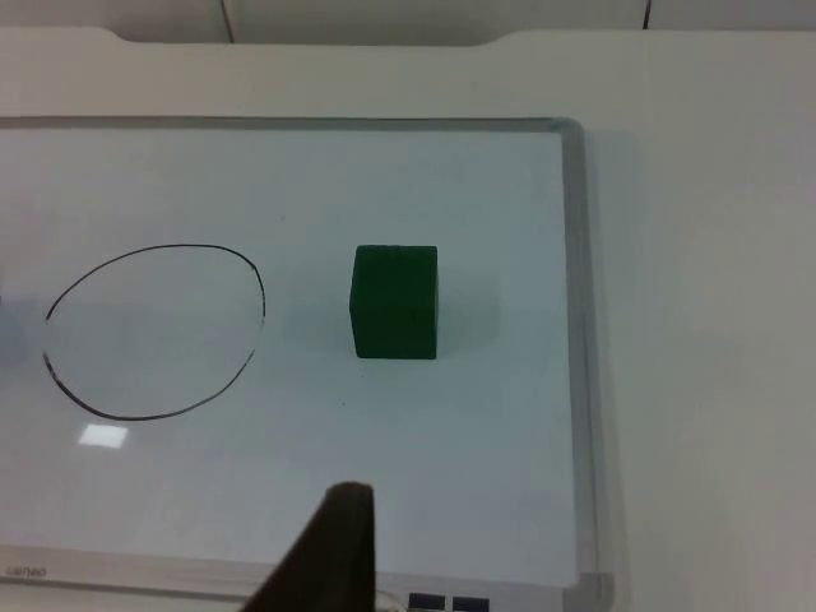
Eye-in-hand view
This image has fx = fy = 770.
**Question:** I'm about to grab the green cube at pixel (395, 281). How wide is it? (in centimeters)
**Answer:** Maybe 4.9 centimeters.

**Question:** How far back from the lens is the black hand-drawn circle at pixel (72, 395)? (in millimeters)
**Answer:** I'd estimate 471 millimeters.

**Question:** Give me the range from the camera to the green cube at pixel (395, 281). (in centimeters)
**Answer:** It's roughly 43.8 centimeters from the lens.

